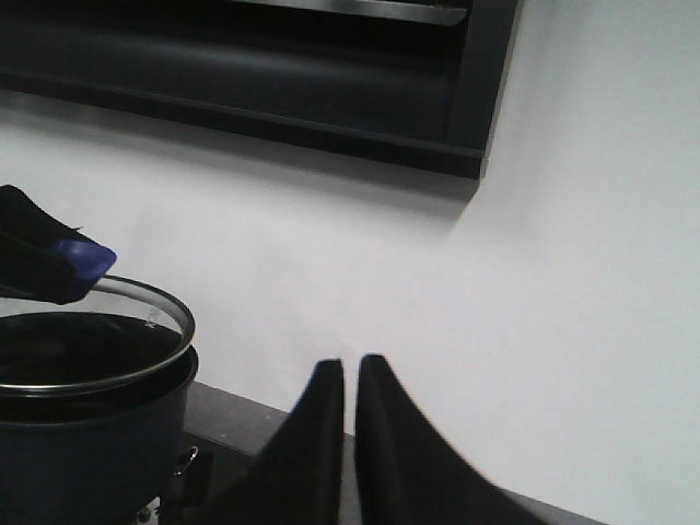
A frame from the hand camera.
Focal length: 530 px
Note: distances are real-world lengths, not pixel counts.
Operator: Kindly provide the distance between pixel (x=502, y=20) and pixel (x=104, y=209). Round it.
Robot: They're about 49 cm apart.
Operator: Please tell me the depth of pixel (x=637, y=325) as seen from the camera. Round it.
Robot: It's about 52 cm away.
Operator: Need to know if pixel (x=104, y=209) is further from the camera than pixel (x=248, y=128). Write 1 for yes and 0 for no.
Robot: 1
Operator: which one is more distant pixel (x=282, y=334) or pixel (x=641, y=77)
Robot: Pixel (x=282, y=334) is the farther one.
